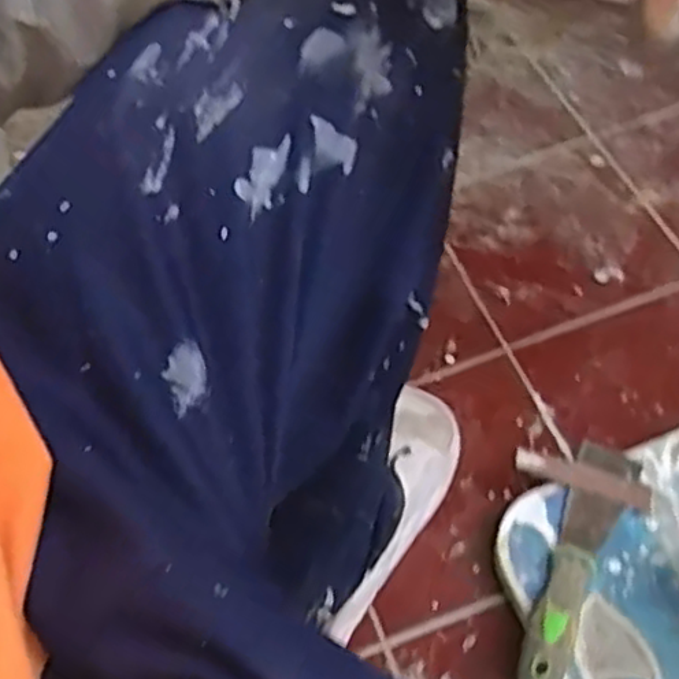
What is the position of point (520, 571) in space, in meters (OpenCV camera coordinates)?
(0.132, 0.169, 0.643)

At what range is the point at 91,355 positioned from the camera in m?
0.338

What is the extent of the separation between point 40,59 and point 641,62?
0.789m

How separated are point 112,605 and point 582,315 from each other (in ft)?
2.054

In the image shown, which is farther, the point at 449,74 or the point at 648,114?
the point at 648,114

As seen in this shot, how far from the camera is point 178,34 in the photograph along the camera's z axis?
0.351 metres

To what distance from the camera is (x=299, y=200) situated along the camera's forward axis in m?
0.355

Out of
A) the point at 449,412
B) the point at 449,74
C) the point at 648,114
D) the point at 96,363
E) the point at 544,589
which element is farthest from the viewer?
the point at 648,114

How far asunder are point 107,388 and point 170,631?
0.337 feet

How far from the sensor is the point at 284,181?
1.159 feet

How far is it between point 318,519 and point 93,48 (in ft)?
0.950

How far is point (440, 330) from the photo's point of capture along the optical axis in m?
0.813

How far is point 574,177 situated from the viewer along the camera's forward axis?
0.923m

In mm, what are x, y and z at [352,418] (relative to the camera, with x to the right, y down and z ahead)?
(7, 44, 487)

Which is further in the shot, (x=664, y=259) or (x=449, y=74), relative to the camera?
(x=664, y=259)

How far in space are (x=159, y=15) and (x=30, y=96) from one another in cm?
9.1

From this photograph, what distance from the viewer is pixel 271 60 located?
1.151ft

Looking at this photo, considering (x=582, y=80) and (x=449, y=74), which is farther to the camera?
(x=582, y=80)

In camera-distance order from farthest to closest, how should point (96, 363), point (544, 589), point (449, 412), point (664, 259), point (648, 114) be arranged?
point (648, 114), point (664, 259), point (449, 412), point (544, 589), point (96, 363)

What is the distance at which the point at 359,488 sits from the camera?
55.6 centimetres

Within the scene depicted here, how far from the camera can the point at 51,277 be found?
350 millimetres

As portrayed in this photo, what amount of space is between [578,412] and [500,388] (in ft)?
0.232

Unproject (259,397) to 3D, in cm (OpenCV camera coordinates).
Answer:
(-3.2, 2.3, 34.8)
